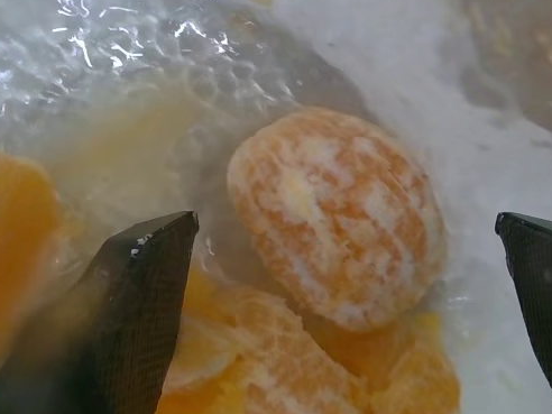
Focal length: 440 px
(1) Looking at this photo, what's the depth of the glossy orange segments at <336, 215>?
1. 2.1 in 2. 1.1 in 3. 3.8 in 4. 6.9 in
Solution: 3
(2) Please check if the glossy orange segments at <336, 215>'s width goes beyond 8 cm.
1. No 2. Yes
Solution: 1
